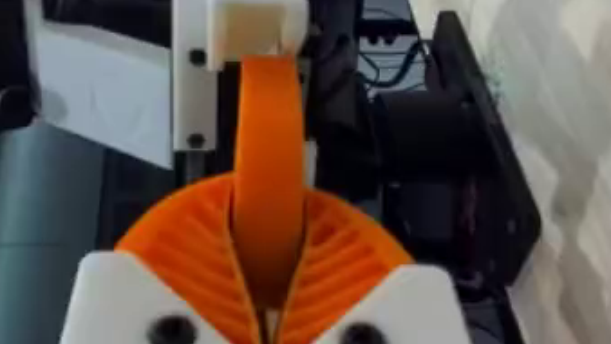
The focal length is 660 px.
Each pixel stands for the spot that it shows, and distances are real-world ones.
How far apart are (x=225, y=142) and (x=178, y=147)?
22 millimetres

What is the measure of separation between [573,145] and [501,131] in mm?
80

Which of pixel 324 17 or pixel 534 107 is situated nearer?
pixel 534 107

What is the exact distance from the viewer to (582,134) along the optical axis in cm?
32.7

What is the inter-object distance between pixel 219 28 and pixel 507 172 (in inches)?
9.13

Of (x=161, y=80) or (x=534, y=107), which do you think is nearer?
(x=161, y=80)

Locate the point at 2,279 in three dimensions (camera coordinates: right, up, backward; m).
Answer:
(-1.506, -0.537, -3.197)

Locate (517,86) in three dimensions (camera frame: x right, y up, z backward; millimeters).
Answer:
(123, 50, -396)

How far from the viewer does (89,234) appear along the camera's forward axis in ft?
11.219

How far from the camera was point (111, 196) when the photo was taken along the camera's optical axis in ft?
11.773

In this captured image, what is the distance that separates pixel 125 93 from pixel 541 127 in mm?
222

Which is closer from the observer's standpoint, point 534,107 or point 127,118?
point 127,118

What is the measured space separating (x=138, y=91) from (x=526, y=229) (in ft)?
0.727

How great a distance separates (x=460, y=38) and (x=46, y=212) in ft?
10.987

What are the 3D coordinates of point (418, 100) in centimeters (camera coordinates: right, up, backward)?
(7.3, 4.7, -43.8)

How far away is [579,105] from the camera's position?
33.0 centimetres

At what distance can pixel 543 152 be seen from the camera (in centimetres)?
36.9

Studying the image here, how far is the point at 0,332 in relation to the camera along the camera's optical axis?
305.2 centimetres

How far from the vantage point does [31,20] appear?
0.327 m

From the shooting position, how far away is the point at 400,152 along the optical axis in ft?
1.386

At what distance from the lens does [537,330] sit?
383 mm

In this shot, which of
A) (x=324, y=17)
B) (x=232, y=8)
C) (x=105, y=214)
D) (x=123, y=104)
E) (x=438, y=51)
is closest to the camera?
(x=232, y=8)

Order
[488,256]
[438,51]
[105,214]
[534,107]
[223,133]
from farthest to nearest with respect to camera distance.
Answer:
[105,214]
[438,51]
[488,256]
[534,107]
[223,133]
